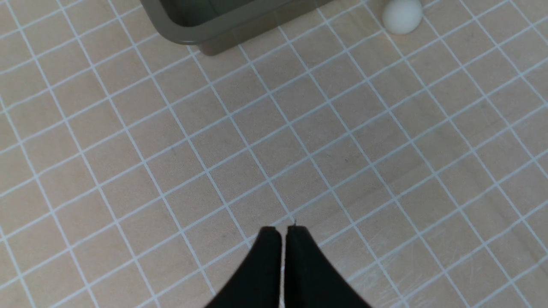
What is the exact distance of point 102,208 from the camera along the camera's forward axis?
0.372m

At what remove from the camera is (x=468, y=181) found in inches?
15.25

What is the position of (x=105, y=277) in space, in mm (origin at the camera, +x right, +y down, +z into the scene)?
(-157, 109, 357)

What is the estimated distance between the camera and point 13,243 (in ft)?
1.186

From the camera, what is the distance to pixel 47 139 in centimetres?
38.6

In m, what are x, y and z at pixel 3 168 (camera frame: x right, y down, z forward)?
(-0.266, 0.009, 0.378)

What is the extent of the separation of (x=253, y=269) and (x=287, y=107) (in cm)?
32.3

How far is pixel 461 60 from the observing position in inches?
16.46

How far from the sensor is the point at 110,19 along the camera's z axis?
41.9 cm

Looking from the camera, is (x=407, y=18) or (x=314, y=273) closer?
(x=314, y=273)

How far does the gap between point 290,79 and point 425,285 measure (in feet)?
0.792

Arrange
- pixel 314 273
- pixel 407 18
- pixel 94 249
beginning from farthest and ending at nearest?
1. pixel 407 18
2. pixel 94 249
3. pixel 314 273

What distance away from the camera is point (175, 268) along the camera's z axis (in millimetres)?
360

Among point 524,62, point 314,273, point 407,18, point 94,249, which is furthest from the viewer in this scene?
point 524,62

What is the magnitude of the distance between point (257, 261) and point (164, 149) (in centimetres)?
31.5

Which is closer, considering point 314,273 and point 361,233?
point 314,273

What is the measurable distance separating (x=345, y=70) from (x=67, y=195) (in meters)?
0.306

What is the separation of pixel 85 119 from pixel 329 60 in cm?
25.9

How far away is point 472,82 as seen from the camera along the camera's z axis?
412mm

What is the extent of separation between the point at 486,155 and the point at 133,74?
372 millimetres

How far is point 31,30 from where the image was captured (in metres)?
0.414

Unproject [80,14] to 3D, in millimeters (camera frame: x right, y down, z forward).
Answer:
(-211, -157, 420)

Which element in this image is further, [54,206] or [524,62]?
[524,62]
